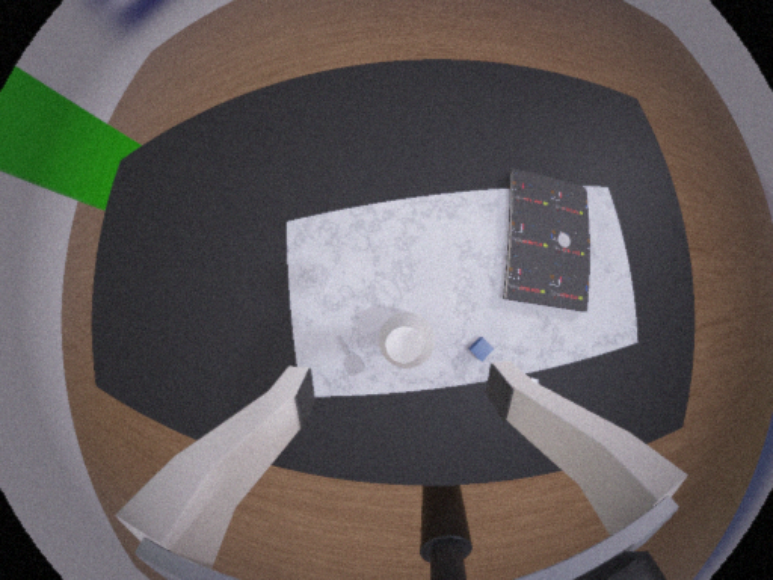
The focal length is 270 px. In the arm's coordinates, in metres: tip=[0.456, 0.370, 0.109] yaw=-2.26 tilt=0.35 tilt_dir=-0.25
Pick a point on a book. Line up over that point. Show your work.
Book: at (539, 245)
Going straight down, the gripper lands at: (411, 353)
Error right in the image ≈ 0.179 m
Error up in the image ≈ 0.122 m
Image right, in the arm's axes = (cos(yaw), sin(yaw)) = (cos(-2.26), sin(-2.26)) = (-0.636, -0.772)
Image up, in the arm's axes = (-sin(yaw), cos(yaw)) = (0.772, -0.636)
Move = error right × image right + error up × image up = 0.179 × (-0.636, -0.772) + 0.122 × (0.772, -0.636) = (-0.020, -0.216) m
Target = tip + move = (0.456, 0.370) + (-0.020, -0.216) = (0.436, 0.154) m
Length of the move = √((-0.020)² + (-0.216)²) = 0.217 m
Lined up before the move (within 0.02 m)? 0.217 ≥ 0.02, so no
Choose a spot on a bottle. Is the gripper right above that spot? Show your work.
Bottle: at (406, 340)
Going straight down, the gripper lands at: (411, 353)
Error right in the image ≈ -0.003 m
Error up in the image ≈ 0.010 m
Image right, in the arm's axes = (cos(yaw), sin(yaw)) = (cos(-2.26), sin(-2.26)) = (-0.636, -0.772)
Image up, in the arm's axes = (-sin(yaw), cos(yaw)) = (0.772, -0.636)
Move = error right × image right + error up × image up = -0.003 × (-0.636, -0.772) + 0.010 × (0.772, -0.636) = (0.010, -0.004) m
Target = tip + move = (0.456, 0.370) + (0.010, -0.004) = (0.466, 0.366) m
Length of the move = √(0.010² + (-0.004)²) = 0.011 m
Lined up (within 0.02 m)? 0.011 < 0.02, so yes
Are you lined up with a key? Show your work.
Key: at (351, 360)
Going straight down, the gripper lands at: (411, 353)
Error right in the image ≈ -0.088 m
Error up in the image ≈ -0.030 m
Image right, in the arm's axes = (cos(yaw), sin(yaw)) = (cos(-2.26), sin(-2.26)) = (-0.636, -0.772)
Image up, in the arm's axes = (-sin(yaw), cos(yaw)) = (0.772, -0.636)
Move = error right × image right + error up × image up = -0.088 × (-0.636, -0.772) + (-0.030) × (0.772, -0.636) = (0.033, 0.087) m
Target = tip + move = (0.456, 0.370) + (0.033, 0.087) = (0.489, 0.457) m
Length of the move = √(0.033² + 0.087²) = 0.093 m
Lined up (within 0.02 m)? 0.093 ≥ 0.02, so no
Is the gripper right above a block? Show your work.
Block: at (480, 349)
Going straight down, the gripper lands at: (411, 353)
Error right in the image ≈ 0.085 m
Error up in the image ≈ -0.015 m
Image right, in the arm's axes = (cos(yaw), sin(yaw)) = (cos(-2.26), sin(-2.26)) = (-0.636, -0.772)
Image up, in the arm's axes = (-sin(yaw), cos(yaw)) = (0.772, -0.636)
Move = error right × image right + error up × image up = 0.085 × (-0.636, -0.772) + (-0.015) × (0.772, -0.636) = (-0.066, -0.056) m
Target = tip + move = (0.456, 0.370) + (-0.066, -0.056) = (0.390, 0.314) m
Length of the move = √((-0.066)² + (-0.056)²) = 0.087 m
Lined up (within 0.02 m)? 0.087 ≥ 0.02, so no
